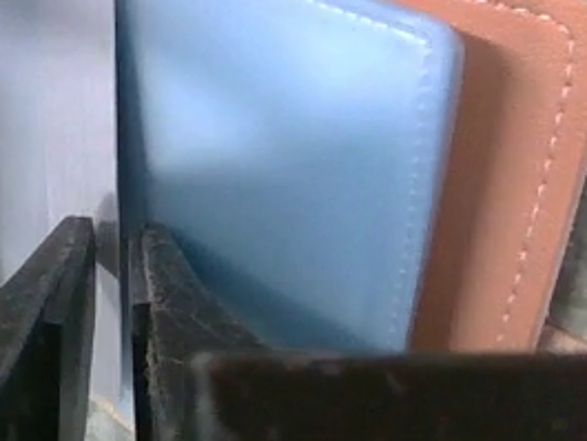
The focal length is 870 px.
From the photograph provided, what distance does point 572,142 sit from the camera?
0.329 ft

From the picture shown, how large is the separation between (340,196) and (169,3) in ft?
0.12

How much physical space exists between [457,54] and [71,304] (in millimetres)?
62

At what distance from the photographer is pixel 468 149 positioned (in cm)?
10.9

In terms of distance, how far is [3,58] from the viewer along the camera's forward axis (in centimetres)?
15.0

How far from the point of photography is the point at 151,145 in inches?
5.36

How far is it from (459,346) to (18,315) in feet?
0.19

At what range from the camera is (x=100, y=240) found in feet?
0.50

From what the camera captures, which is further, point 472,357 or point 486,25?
point 486,25

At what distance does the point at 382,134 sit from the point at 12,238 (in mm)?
94

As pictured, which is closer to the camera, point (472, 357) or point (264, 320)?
point (472, 357)

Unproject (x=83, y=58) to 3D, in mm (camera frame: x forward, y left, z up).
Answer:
(136, 34, 26)

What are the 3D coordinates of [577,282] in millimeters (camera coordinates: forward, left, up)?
(112, -33, -7)

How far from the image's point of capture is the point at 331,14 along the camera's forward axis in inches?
4.15

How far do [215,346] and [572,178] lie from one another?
4.4 centimetres

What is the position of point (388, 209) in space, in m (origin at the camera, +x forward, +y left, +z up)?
(0.111, -0.011, 0.002)

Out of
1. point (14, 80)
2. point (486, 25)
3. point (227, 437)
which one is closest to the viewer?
point (227, 437)

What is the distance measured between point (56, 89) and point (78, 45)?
1.1 cm

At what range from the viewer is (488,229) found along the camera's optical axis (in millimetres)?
111

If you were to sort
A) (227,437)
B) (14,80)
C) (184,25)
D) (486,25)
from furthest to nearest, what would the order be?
(14,80)
(184,25)
(486,25)
(227,437)

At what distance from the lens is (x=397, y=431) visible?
0.03 m

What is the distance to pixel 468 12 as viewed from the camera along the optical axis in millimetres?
102

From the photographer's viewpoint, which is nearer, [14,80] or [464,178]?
[464,178]
